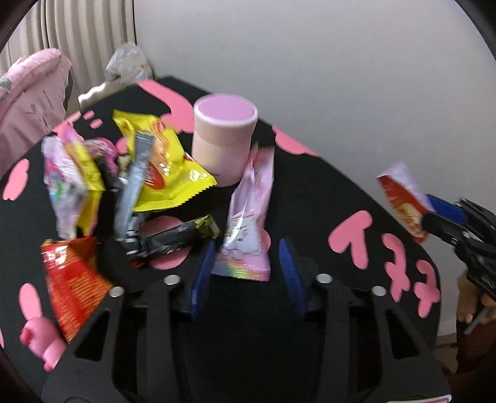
### The yellow wrapper at (164,167) stays put; if you carried the pink snack packet there, would you move it right or left across the image?
left

### In the image, should the black wrapper at (174,238) move up or down to reach the yellow wrapper at (164,167)?
up

### Measured from the camera's view, what's the offset of the pink snack packet at (248,223) from the black wrapper at (174,238) in left/right, up/down and forward/back?
4.9 centimetres right, then 1.0 centimetres up, then 1.1 centimetres forward

### Is the width of the pink cylindrical cup larger than 8 centimetres? Return a boolean.
false

### The black wrapper at (174,238) stays where it is. Does the pink cylindrical cup need to move up or down in the image to get there?
down

